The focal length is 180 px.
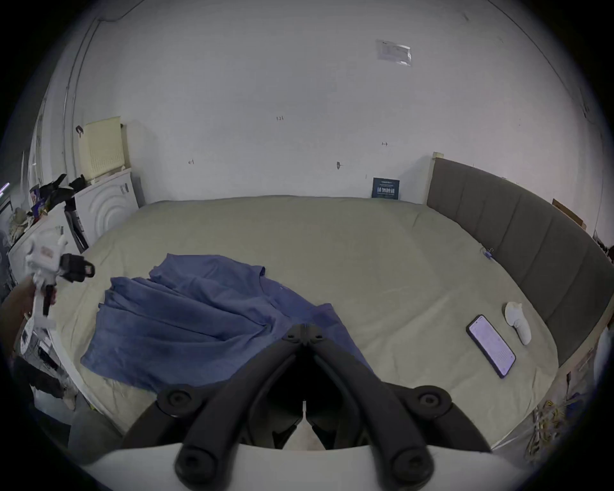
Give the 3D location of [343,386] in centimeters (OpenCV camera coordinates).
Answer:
(1.3, 5.3, 5.4)

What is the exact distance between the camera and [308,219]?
2.405 feet

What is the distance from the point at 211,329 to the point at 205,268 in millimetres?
209

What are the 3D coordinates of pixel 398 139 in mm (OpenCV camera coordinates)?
(539, -628, 862)

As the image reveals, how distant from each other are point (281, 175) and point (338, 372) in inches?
43.05

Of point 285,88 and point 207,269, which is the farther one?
point 285,88

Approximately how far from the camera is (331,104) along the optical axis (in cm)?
79.9

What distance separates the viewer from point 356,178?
101.7 cm

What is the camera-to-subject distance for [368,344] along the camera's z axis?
0.920 feet

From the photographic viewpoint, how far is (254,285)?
39.3cm

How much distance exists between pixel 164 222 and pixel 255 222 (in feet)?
1.703

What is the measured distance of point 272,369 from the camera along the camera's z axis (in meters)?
0.064

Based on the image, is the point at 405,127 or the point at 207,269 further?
the point at 405,127

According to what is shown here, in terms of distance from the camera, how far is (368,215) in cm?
77.0

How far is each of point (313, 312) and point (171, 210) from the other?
1067mm

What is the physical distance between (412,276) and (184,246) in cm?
72.3

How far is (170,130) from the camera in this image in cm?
86.2

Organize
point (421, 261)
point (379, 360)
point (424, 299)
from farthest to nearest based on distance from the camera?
point (421, 261)
point (424, 299)
point (379, 360)

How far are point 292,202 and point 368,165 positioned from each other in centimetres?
50.7

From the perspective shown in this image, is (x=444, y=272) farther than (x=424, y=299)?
Yes

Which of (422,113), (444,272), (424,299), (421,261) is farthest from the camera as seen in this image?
(422,113)

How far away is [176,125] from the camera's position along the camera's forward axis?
847 millimetres

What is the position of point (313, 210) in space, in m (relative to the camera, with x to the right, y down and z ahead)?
(0.028, -0.162, 0.826)
